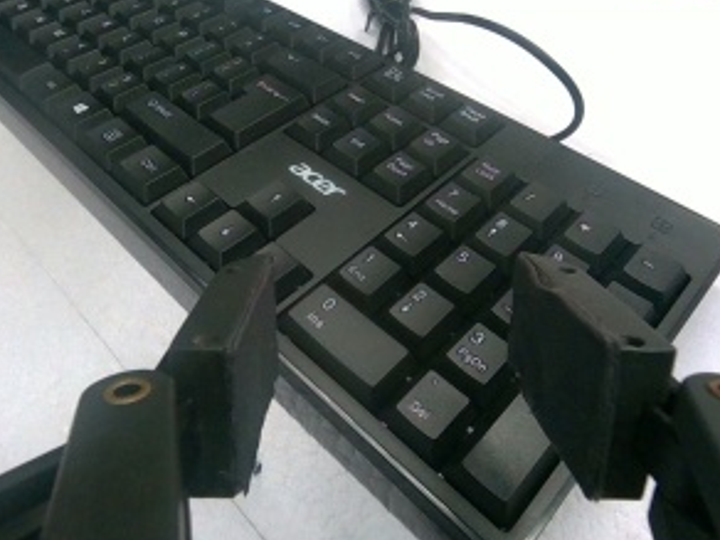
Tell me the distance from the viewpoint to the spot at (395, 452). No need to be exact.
The camera is 12 cm from the spot at (395, 452).

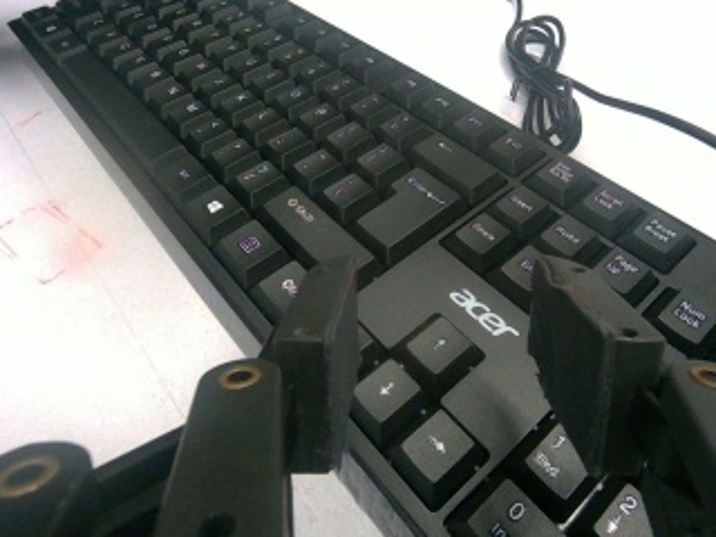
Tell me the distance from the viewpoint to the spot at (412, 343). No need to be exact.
The camera is 13 cm from the spot at (412, 343).

